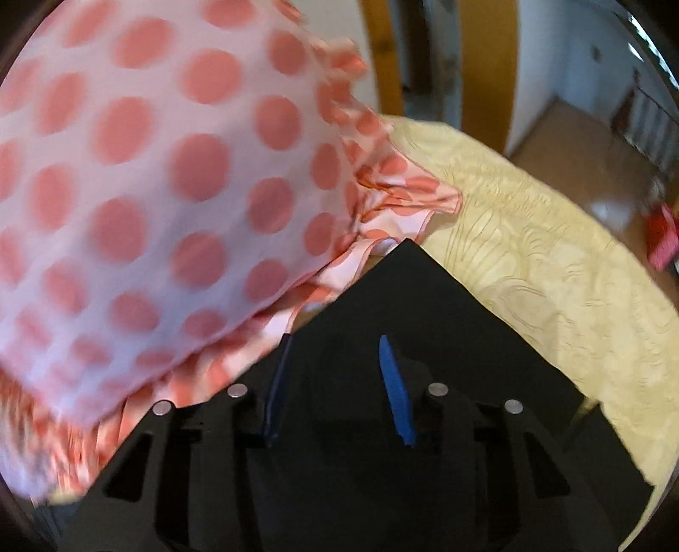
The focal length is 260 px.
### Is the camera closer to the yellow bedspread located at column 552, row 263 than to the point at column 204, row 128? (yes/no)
no

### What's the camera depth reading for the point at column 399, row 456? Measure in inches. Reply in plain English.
The range from the camera to the point at column 399, row 456 is 4.3 inches.

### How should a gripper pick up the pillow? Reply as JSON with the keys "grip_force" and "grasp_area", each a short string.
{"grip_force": "gentle but firm", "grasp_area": "a pinch of fabric near an edge or corner"}

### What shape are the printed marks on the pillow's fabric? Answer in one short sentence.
The marks are round dots.

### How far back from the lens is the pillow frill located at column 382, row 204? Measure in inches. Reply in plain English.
The distance from the camera to the pillow frill located at column 382, row 204 is 7.4 inches.

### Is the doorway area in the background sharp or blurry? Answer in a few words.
Somewhat blurry

